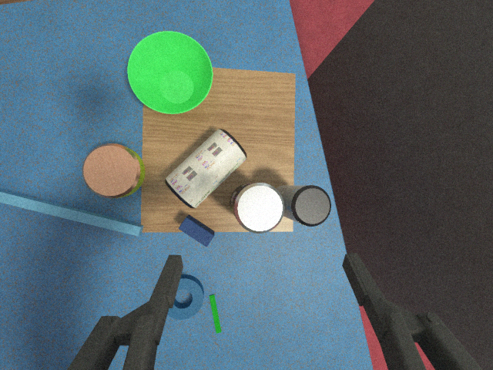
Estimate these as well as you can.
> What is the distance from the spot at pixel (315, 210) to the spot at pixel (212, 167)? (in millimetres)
158 millimeters.
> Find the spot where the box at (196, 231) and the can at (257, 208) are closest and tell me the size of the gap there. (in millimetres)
44 millimeters.
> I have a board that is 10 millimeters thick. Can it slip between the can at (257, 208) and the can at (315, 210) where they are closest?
No.
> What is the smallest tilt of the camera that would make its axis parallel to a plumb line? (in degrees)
7°.
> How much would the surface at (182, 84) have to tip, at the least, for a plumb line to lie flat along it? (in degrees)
90°.
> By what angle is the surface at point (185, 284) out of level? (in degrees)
0°.
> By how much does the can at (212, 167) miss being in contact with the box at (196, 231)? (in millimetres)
15 millimeters.
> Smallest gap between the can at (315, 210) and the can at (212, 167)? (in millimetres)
73 millimeters.
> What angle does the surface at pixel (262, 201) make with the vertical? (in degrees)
90°.
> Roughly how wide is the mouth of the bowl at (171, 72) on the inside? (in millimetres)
120 millimeters.
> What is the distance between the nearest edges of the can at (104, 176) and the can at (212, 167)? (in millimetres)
40 millimeters.
